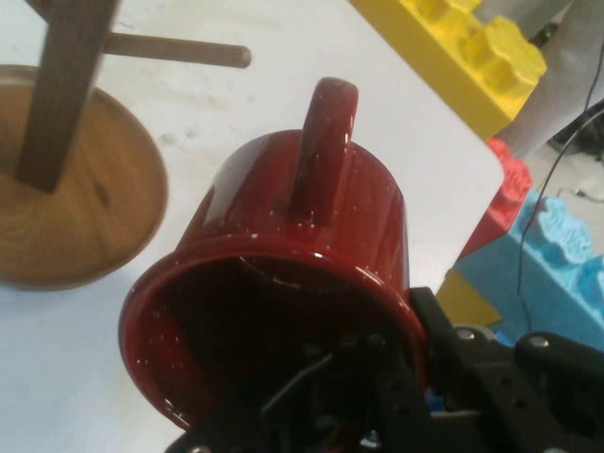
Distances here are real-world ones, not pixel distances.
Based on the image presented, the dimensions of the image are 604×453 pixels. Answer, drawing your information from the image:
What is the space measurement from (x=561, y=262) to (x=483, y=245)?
0.149m

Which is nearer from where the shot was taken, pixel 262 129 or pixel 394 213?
pixel 394 213

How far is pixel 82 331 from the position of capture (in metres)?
0.331

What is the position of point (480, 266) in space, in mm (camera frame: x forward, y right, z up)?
(1226, 381, -88)

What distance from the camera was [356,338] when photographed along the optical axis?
0.144 meters

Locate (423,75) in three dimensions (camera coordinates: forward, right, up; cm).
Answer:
(96.1, 20.2, 25.3)

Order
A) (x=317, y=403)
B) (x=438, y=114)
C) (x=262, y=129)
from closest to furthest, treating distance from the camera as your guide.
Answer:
(x=317, y=403) → (x=262, y=129) → (x=438, y=114)

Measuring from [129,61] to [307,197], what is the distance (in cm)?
34.8

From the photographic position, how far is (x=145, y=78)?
17.51 inches

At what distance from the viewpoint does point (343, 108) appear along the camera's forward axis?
15.2 cm

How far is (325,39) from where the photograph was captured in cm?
58.9

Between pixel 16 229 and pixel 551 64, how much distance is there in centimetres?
99.8

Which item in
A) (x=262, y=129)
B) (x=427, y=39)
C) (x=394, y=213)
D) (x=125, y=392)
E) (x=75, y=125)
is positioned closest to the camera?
(x=394, y=213)

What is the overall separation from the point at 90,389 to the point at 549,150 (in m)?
1.980

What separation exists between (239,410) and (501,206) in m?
1.065

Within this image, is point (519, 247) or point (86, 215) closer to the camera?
point (86, 215)

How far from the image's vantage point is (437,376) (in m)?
0.143

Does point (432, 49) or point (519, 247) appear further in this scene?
point (519, 247)

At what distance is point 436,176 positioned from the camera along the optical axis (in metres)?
0.579

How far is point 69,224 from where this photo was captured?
1.136 feet

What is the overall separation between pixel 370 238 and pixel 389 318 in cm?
2.2

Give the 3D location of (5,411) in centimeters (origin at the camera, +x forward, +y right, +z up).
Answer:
(29.4, -15.2, -9.5)

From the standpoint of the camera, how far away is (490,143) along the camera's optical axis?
44.59 inches
